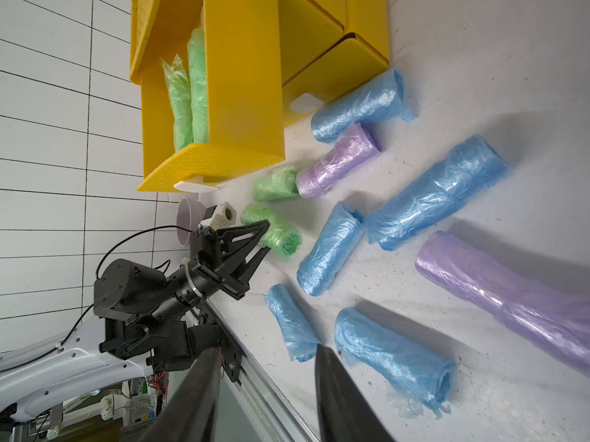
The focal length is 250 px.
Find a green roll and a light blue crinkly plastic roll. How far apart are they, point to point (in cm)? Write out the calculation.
Green roll: pixel (280, 238), depth ≈ 32.9 cm
Light blue crinkly plastic roll: pixel (300, 336), depth ≈ 31.4 cm
Difference in the image plane ≈ 11.8 cm
Depth difference = 32.9 − 31.4 = 1.5 cm
Straight-line distance = √(difference in the image plane² + depth difference²) = √(11.8² + 1.5²) = 11.9 cm
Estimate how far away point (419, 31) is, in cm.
24.3
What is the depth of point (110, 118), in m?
0.618
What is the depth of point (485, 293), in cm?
17.2
